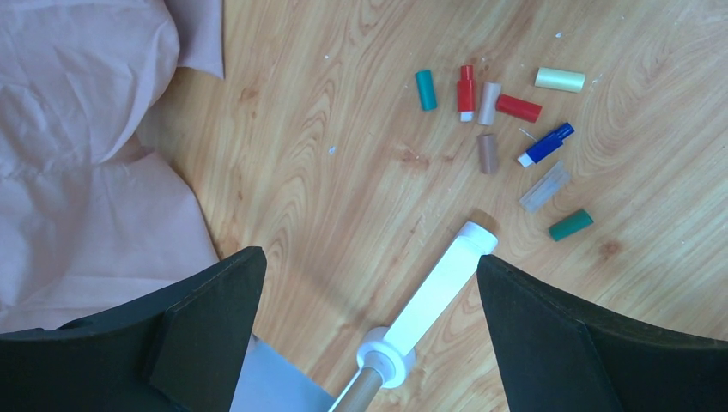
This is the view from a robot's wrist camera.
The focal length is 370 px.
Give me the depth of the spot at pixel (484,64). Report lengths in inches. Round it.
Roughly 11 in
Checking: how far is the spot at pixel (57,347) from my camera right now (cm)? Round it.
Roughly 5 cm
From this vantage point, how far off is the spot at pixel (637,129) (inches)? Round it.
Roughly 10 in
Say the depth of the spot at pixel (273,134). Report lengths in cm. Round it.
Roughly 37 cm
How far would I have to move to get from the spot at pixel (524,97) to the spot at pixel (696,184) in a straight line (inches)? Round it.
Roughly 5 in
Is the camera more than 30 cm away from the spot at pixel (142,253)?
Yep
